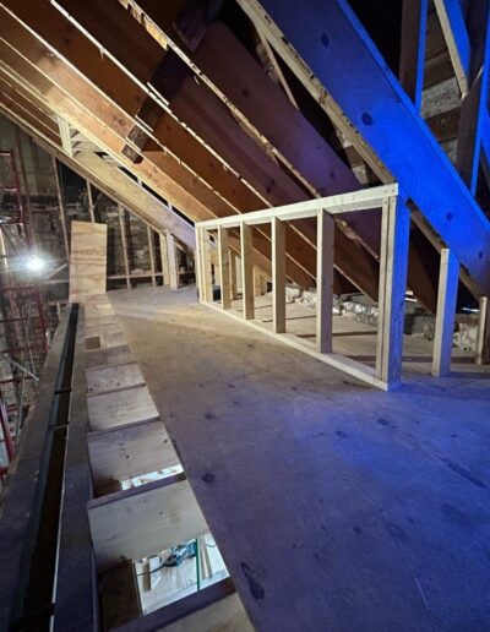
The direct distance between point 312,143 and the wooden batten at 391,290 works out to 1.2 meters.
Point 268,116 lies at a distance from point 201,54 of about 0.6 meters.
Comparing how far point 488,27 and point 312,143 are from the camera, the nearer is point 488,27.
The depth of the wooden batten at 391,290 is 2.5 meters.
In camera coordinates, point 201,54 has a depth of 2.5 meters.
Looking through the camera, point 268,116 is about 2.7 meters away.
